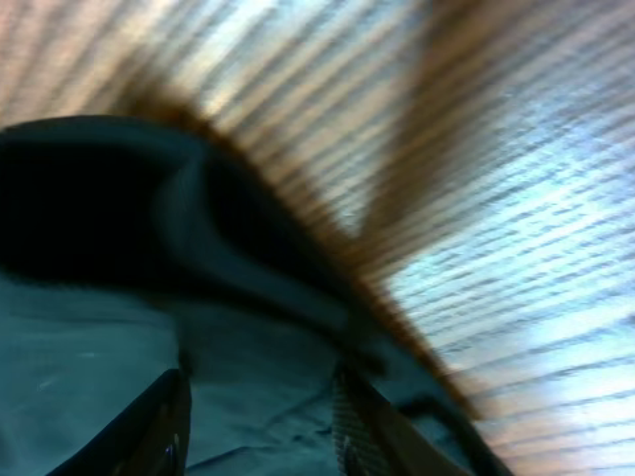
### how far sideways is the grey garment at x=35, y=356 from the tool tip
Answer in millimeters. Reply in plain English.
Best guess: 80 mm left.

### How far does the grey garment at x=35, y=356 lie from the point of view of this shot? Answer in millimeters. Reply in plain English.
I'd estimate 151 mm.

